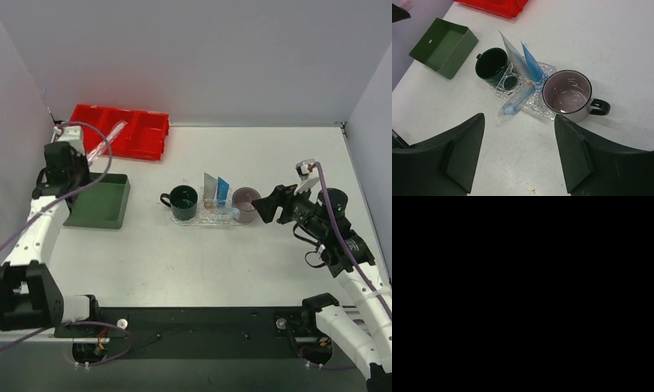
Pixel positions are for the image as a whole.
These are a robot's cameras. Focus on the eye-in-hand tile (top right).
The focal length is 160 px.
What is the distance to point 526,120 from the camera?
39.7cm

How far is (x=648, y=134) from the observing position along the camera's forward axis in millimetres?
299

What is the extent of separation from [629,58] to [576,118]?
0.198m

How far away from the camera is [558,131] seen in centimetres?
13.6

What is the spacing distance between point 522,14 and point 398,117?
57.7 cm

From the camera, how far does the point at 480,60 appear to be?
0.412 metres

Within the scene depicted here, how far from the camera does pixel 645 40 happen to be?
365 millimetres

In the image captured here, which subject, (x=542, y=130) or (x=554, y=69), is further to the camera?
(x=542, y=130)

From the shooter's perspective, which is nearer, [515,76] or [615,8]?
[515,76]

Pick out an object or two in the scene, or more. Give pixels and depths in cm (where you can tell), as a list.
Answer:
- white-grey toothpaste (512, 55): 29.7 cm
- blue toothpaste (532, 65): 29.9 cm
- clear tray (537, 107)
- green mug (490, 65): 44.5 cm
- grey mug (568, 94): 36.8 cm

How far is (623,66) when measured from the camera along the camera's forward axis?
361 mm

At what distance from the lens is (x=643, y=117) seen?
311mm

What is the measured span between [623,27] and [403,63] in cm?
83.8

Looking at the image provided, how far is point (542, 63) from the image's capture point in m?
0.340

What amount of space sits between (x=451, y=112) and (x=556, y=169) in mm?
348

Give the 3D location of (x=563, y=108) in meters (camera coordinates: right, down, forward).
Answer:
(0.096, 0.026, 0.367)

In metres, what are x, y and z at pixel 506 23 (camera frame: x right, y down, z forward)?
(-0.056, -0.258, 0.557)

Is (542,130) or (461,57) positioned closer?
(542,130)
